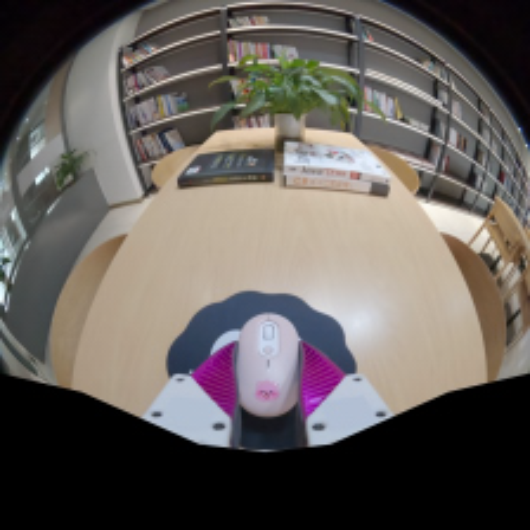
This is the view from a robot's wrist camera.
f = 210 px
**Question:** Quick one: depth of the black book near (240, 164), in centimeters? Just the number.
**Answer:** 48.1

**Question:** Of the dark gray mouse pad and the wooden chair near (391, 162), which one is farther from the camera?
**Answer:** wooden chair

